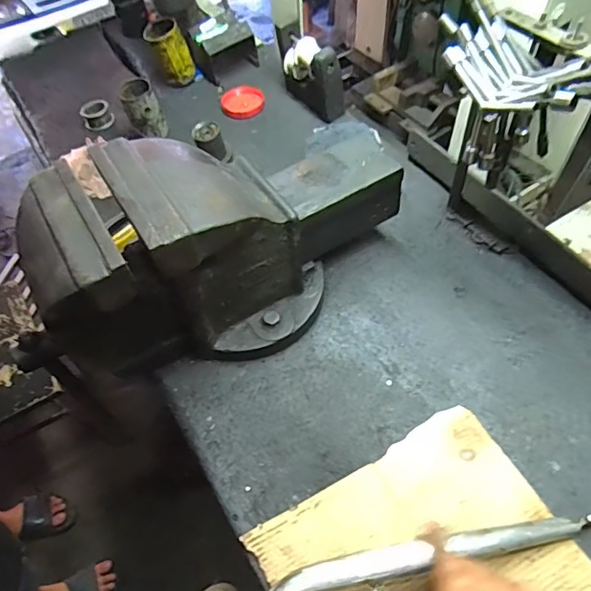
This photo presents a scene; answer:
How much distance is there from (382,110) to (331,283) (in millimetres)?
673

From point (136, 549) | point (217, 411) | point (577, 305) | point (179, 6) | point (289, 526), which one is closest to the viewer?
point (289, 526)

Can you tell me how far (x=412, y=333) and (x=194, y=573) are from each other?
1030mm

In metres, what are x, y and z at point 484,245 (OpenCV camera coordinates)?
(0.306, -0.081, 0.798)

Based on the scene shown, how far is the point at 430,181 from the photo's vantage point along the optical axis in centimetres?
89.5

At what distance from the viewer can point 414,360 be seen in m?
0.688

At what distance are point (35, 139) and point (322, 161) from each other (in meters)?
0.746

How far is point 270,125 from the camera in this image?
1001 mm

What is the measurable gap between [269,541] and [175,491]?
0.948 m

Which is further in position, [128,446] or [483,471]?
[128,446]

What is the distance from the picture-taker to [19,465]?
133.6 cm

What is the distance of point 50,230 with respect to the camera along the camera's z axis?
0.508 m

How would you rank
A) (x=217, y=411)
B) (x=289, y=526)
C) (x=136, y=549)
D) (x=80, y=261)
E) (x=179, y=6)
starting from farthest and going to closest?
(x=136, y=549)
(x=179, y=6)
(x=217, y=411)
(x=289, y=526)
(x=80, y=261)

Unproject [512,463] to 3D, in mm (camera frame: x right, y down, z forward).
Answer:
(264, 206, 588)

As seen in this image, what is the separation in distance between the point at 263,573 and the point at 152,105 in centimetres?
84.3

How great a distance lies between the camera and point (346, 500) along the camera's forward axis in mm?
576

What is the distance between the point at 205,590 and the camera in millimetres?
1238

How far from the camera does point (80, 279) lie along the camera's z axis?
468 millimetres

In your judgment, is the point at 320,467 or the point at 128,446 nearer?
the point at 320,467

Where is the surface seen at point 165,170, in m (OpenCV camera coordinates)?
(-0.153, -0.145, 0.567)

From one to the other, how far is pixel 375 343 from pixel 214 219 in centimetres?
31.7

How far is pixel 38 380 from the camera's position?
110.0 centimetres

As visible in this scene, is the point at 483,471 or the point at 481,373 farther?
the point at 481,373
